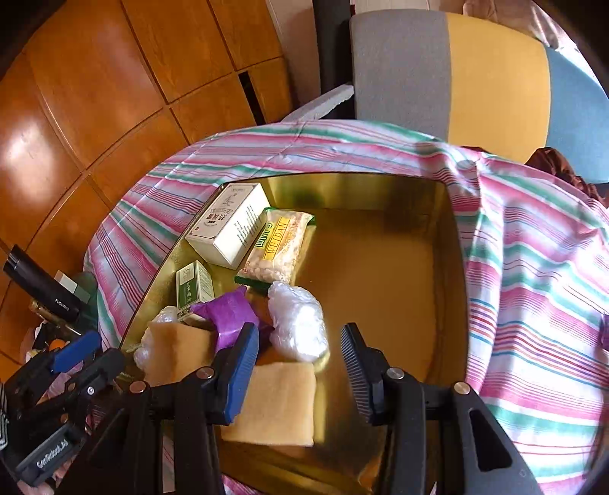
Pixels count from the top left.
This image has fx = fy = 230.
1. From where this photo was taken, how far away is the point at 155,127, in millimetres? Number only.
621
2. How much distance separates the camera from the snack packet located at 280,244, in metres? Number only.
0.231
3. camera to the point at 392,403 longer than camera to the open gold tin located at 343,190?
no
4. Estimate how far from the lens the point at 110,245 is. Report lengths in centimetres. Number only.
41.3
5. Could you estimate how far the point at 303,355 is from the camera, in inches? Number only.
6.2
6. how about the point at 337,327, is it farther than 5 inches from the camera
yes
